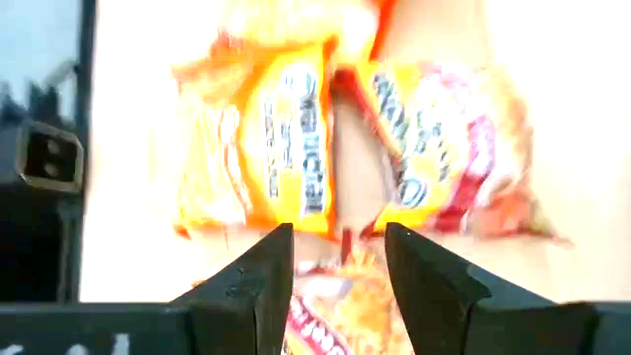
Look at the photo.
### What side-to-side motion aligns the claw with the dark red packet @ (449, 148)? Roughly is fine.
2 inches to the right

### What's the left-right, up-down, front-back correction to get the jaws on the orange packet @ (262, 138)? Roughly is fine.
2 inches to the left, 0 inches up, 3 inches forward

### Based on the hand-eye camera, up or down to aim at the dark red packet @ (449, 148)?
up

